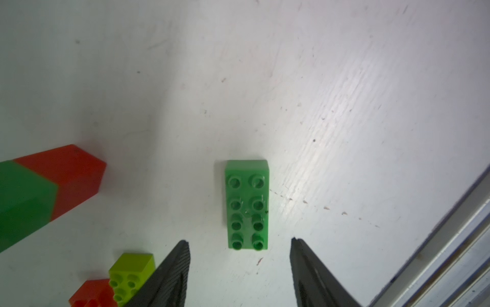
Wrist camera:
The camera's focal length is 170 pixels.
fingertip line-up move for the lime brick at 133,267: left by 0.099 metres, down by 0.072 metres
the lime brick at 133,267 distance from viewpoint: 0.157 metres
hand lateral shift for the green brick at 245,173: right by 0.002 metres
